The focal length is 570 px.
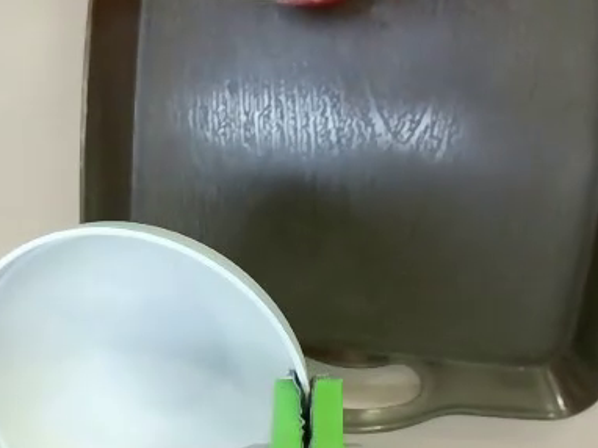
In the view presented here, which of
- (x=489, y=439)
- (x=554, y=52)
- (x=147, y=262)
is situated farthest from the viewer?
(x=489, y=439)

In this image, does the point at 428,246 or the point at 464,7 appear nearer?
the point at 464,7

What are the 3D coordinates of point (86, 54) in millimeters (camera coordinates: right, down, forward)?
(-105, -85, 261)

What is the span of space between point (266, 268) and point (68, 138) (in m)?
0.135

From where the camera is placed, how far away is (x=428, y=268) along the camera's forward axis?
284 mm

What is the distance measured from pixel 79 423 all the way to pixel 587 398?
247 mm

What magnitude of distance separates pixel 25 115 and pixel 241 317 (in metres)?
0.223

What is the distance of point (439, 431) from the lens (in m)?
0.306

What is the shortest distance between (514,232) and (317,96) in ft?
0.395

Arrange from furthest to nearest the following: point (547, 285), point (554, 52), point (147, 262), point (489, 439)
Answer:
point (489, 439)
point (547, 285)
point (554, 52)
point (147, 262)

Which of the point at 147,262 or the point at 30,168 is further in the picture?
the point at 30,168

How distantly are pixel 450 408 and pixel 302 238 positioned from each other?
0.117m

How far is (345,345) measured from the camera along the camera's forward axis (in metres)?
0.300

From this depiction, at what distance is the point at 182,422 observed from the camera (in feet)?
0.567

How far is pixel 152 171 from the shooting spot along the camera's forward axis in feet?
0.963

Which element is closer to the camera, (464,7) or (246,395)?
(246,395)

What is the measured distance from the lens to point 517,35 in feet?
0.838

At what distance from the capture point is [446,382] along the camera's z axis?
28.7 cm

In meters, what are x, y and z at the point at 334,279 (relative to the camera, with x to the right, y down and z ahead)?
(0.018, 0.029, 0.292)

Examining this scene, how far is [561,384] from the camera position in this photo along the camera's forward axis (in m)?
0.279

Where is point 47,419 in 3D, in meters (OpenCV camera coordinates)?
(-0.084, 0.064, 0.169)

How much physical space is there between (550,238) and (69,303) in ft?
0.749

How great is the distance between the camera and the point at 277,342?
0.155 m
